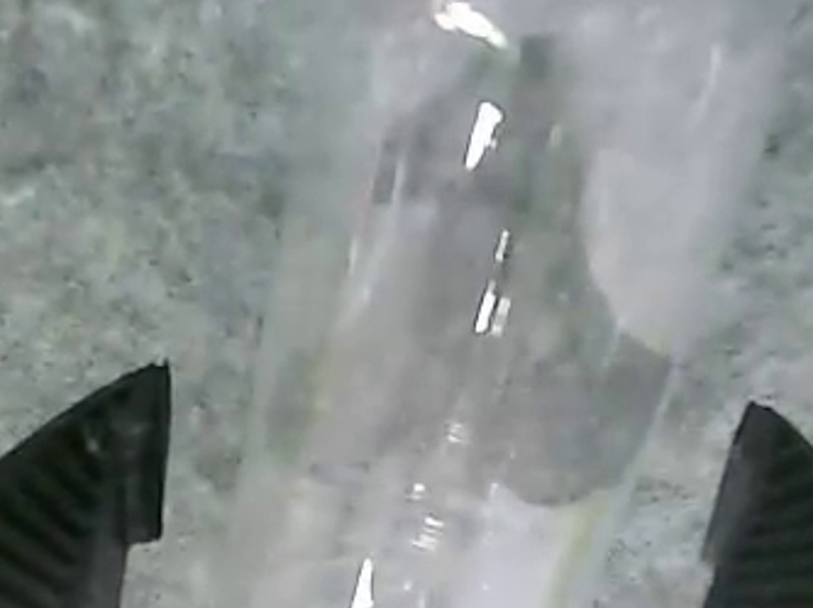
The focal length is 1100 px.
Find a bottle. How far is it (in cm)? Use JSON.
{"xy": [550, 32], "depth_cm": 12.4}
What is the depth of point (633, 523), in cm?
15.5
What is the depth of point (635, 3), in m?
0.12
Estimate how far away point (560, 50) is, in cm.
12.4
